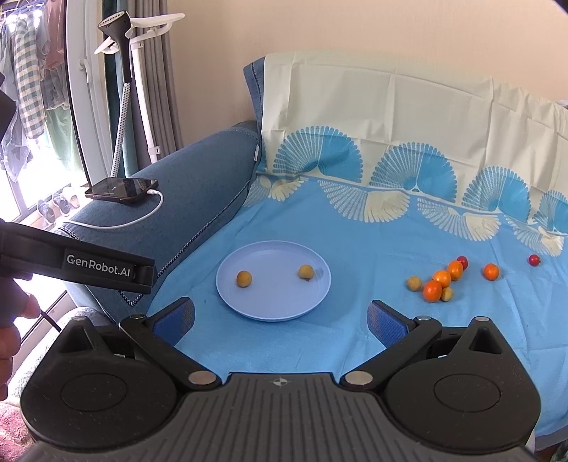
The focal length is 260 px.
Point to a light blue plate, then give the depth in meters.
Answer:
(270,309), 0.407 meters

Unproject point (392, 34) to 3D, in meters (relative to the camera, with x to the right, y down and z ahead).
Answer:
(0.334, -0.615, 0.574)

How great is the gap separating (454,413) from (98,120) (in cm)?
126.9

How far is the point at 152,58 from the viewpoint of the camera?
765mm

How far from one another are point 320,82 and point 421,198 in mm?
435

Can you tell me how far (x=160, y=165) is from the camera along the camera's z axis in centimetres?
52.6

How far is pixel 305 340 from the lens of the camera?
36.2 cm

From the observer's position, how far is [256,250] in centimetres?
51.2

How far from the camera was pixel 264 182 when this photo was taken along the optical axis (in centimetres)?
77.3

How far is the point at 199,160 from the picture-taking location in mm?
577

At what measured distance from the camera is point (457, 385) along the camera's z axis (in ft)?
0.15

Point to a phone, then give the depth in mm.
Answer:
[121, 189], 411 mm

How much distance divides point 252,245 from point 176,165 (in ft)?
0.80

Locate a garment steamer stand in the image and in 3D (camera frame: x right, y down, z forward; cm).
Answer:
[124, 71], at (-50.0, -53.2, 61.2)

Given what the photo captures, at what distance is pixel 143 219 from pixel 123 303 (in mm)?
130

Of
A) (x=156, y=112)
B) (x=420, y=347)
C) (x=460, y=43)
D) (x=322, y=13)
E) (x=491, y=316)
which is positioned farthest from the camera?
(x=156, y=112)

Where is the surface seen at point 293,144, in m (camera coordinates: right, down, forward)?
(0.033, -0.265, 0.722)

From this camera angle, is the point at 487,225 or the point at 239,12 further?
the point at 239,12

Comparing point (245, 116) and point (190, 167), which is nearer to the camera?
point (190, 167)

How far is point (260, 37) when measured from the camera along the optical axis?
73.4cm
